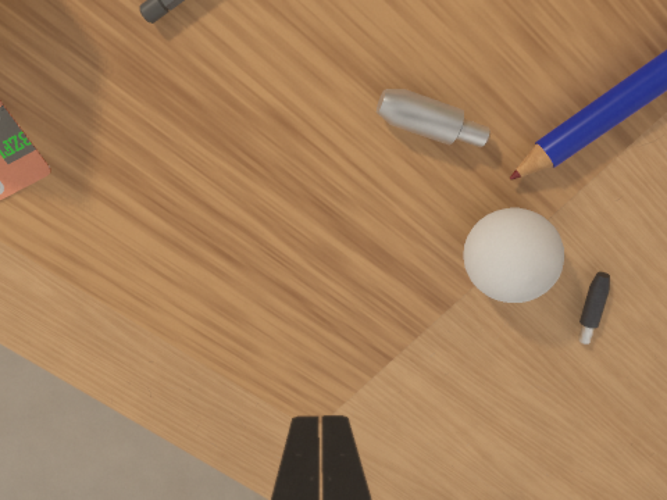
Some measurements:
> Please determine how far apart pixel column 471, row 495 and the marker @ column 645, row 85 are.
0.242 meters.
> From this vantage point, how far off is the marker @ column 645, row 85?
0.205 meters.
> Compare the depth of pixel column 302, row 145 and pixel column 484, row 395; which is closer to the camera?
Pixel column 302, row 145.
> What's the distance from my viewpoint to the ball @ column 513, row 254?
0.208 meters.
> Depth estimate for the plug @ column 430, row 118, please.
0.205 meters.
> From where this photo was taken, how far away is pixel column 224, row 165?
0.226 meters.
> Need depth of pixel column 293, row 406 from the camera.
0.287 meters.
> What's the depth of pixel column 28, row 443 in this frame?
0.547 meters.
